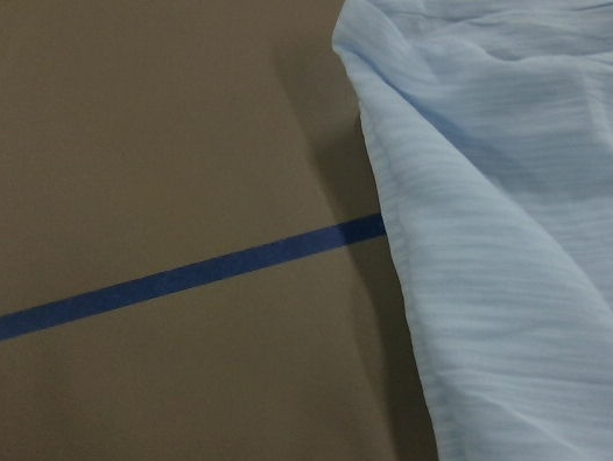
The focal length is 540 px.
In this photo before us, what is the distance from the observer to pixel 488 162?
0.210 metres

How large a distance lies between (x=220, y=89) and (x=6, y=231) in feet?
0.365

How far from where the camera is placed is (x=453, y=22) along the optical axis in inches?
8.87

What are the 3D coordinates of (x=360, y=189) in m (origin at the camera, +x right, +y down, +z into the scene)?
(0.022, -0.017, 0.225)

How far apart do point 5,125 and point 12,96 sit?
16mm

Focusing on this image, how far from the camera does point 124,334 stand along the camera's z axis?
201 mm

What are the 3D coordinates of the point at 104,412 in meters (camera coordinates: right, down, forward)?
(-0.072, 0.064, 0.189)

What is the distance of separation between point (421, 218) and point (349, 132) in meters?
0.063

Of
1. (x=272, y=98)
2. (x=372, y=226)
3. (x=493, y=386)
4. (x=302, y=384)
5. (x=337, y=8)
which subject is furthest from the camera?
(x=337, y=8)

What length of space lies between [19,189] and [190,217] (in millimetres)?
78

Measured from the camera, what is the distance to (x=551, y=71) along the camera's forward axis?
207mm

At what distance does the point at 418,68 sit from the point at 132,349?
15.2 centimetres

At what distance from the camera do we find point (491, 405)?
0.546ft

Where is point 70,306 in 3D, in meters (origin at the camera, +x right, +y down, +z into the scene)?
(-0.091, 0.029, 0.207)

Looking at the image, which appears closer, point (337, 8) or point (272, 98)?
point (272, 98)

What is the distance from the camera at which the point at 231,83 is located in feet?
0.830

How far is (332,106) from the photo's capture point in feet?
0.804

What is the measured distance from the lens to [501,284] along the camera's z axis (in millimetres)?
181

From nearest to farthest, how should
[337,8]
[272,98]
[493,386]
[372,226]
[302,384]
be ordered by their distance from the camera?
[493,386] < [302,384] < [372,226] < [272,98] < [337,8]

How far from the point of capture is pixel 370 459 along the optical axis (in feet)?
0.592

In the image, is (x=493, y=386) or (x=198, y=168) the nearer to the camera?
(x=493, y=386)

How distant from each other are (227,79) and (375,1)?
76 millimetres

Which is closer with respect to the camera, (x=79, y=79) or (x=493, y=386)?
(x=493, y=386)
